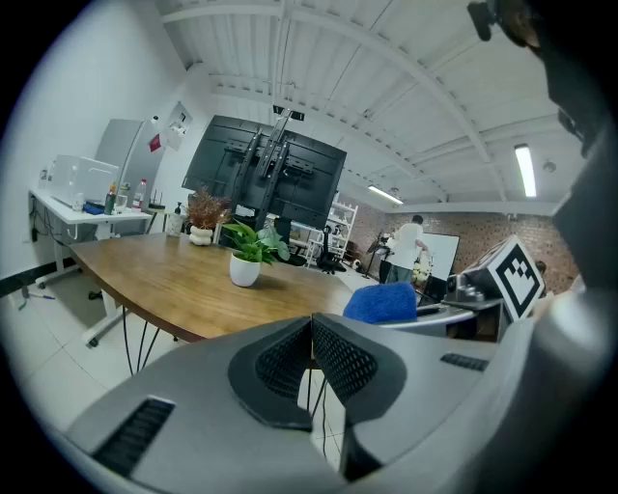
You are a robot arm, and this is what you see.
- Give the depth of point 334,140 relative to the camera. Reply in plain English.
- The image puts point 334,140 at a depth of 2.74 m.
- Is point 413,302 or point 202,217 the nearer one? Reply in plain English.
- Of point 202,217 and point 413,302, the one nearer the lens is point 413,302.
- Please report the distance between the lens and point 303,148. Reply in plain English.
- From the lens, point 303,148 is about 1.02 m away.
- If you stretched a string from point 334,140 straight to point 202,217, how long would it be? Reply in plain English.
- The distance from point 334,140 to point 202,217 is 3.24 m.
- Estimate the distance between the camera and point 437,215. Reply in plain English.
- The distance from the camera to point 437,215 is 3.21 m.
